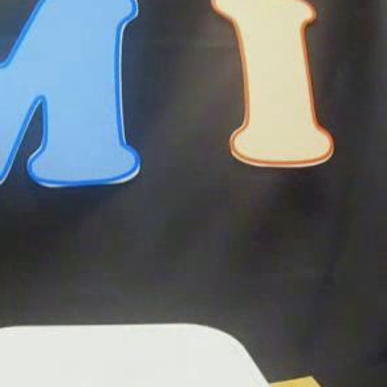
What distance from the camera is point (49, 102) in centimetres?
46.1

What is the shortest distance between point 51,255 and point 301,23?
503 millimetres

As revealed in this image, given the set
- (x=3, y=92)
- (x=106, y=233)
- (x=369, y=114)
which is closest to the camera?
(x=3, y=92)

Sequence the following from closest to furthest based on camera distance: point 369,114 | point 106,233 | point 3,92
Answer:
point 3,92 → point 106,233 → point 369,114

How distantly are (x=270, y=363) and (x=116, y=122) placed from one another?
18.96 inches

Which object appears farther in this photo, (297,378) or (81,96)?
(297,378)

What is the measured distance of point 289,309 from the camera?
0.625m

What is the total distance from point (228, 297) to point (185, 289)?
6.8 centimetres

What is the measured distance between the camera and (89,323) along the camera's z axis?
52.3 cm

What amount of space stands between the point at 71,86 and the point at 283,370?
1.911ft

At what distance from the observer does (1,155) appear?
45.1 centimetres

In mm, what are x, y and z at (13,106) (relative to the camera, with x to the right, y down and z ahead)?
(-197, -118, 448)

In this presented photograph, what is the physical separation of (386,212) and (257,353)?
1.071 ft

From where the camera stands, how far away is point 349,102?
60.0 centimetres

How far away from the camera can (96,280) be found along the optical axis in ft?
1.693

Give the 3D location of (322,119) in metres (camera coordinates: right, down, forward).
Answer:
(0.190, -0.122, 0.589)

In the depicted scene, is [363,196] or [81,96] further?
[363,196]

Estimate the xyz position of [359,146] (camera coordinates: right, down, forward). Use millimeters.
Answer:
(258, -86, 616)

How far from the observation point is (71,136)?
476 millimetres

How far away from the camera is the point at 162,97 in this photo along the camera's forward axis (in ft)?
1.673

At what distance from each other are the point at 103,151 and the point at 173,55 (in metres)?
0.164

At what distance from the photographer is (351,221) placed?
631 mm
